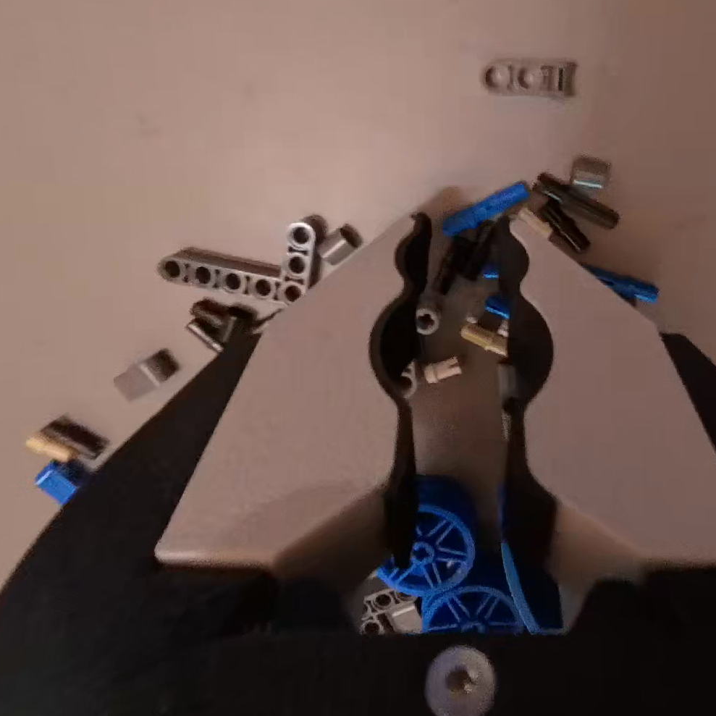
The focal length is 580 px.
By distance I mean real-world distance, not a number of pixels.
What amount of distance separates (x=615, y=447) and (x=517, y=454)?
0.042ft

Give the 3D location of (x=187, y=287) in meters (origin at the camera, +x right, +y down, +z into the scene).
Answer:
(-0.045, -0.021, 0.174)

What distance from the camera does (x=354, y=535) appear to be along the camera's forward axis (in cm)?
7.2

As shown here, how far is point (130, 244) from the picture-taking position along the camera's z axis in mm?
172

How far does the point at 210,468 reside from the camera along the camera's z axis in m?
0.081

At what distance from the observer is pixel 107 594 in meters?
0.070

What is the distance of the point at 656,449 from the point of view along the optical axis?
0.072 metres

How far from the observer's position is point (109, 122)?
0.160m

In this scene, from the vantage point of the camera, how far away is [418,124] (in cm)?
14.4

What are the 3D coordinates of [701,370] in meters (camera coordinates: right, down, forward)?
(0.053, 0.002, 0.082)

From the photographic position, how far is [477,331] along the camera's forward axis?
0.157m

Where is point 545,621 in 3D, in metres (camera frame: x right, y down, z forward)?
(0.055, 0.073, 0.167)

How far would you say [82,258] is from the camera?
0.176 meters
